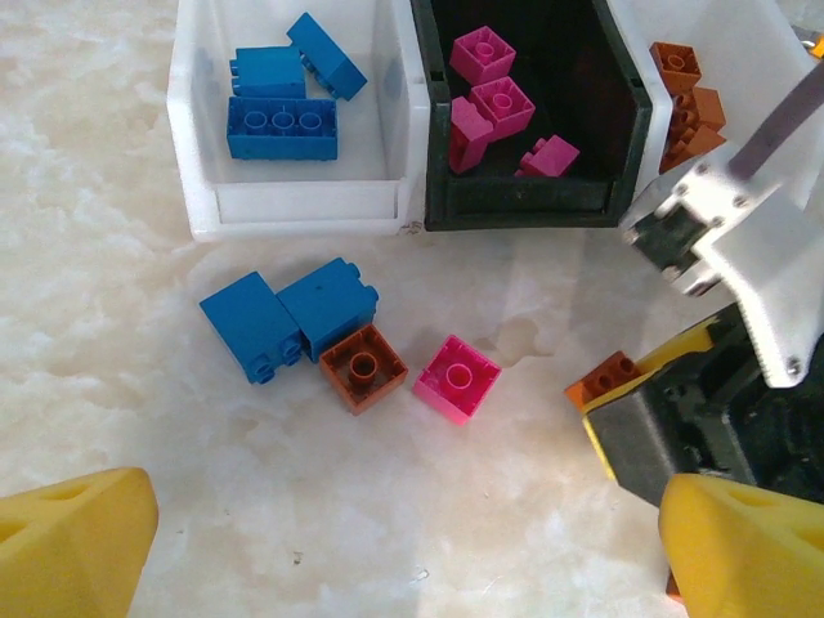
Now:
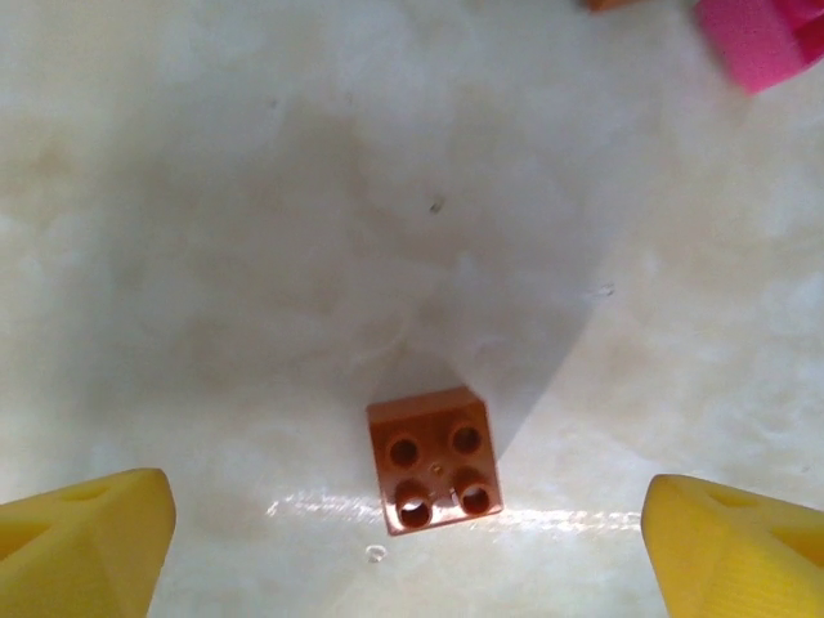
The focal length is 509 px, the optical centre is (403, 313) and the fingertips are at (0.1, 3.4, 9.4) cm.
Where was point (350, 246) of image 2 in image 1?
[247, 608]
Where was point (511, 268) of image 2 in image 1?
[355, 583]
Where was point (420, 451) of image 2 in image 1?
out of view
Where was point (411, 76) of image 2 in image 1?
[261, 484]
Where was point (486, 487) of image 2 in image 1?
out of view
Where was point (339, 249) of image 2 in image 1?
[239, 613]
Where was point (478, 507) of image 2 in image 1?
out of view
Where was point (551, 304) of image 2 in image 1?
[391, 598]
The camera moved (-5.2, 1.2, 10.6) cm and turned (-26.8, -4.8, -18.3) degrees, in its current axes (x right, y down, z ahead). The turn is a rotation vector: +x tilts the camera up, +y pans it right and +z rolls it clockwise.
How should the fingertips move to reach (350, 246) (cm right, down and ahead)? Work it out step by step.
In image 1: (247, 608)
Lens distortion: small
Without the rotation = (247, 608) rotated by (26.8, 4.8, 18.3) degrees = (270, 296)
Shift in x = 270 - 350 = -80 px
Pixels from centre = 270 - 403 = -133 px
Depth = (focal length * move right - pixels from centre * move ahead) / shift = (509 * (-5.2) - (-133) * 10.6) / (-80) = (-2646.8 - (-1409.8)) / (-80) = -1237 / (-80) = 15.5 cm
Right of the camera = (x - centre x) * depth / focal length = (350 - 403) * 15.5 / 509 = -1.6 cm
Down from the camera = (y - centre y) * depth / focal length = (246 - 313) * 15.5 / 509 = -2.0 cm
From the fingertips = (right, down, depth) - fingertips = (-1.6, -2.0, 15.5) - (0.1, 3.4, 9.4) = (-1.7, -5.4, 6.1) cm
Is that point where the fingertips would close? no
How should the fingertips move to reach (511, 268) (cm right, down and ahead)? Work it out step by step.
In image 1: (355, 583)
Lens distortion: small
Without the rotation = (355, 583) rotated by (26.8, 4.8, 18.3) degrees = (364, 308)
Shift in x = 364 - 511 = -147 px
Pixels from centre = 364 - 403 = -39 px
Depth = (focal length * move right - pixels from centre * move ahead) / shift = (509 * (-5.2) - (-39) * 10.6) / (-147) = (-2646.8 - (-413.4)) / (-147) = -2233.4 / (-147) = 15.2 cm
Right of the camera = (x - centre x) * depth / focal length = (511 - 403) * 15.2 / 509 = 3.2 cm
Down from the camera = (y - centre y) * depth / focal length = (268 - 313) * 15.2 / 509 = -1.3 cm
From the fingertips = (right, down, depth) - fingertips = (3.2, -1.3, 15.2) - (0.1, 3.4, 9.4) = (3.1, -4.7, 5.8) cm
Is that point where the fingertips would close? no
